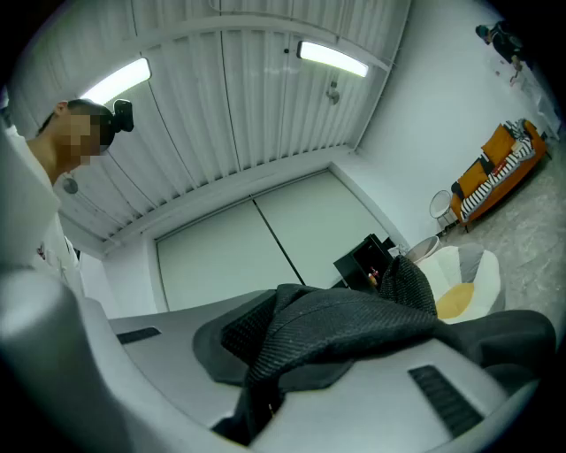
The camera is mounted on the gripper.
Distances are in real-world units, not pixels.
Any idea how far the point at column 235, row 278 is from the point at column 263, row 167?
Roughly 1.76 m
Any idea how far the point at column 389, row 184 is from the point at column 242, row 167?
Roughly 3.00 m
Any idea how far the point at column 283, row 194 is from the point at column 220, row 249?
Roughly 1.34 m
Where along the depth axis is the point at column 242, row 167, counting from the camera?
Roughly 2.02 m
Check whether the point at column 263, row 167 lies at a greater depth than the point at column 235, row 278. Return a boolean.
True
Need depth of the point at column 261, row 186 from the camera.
Roughly 2.17 m
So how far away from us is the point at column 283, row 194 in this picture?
Roughly 2.28 m
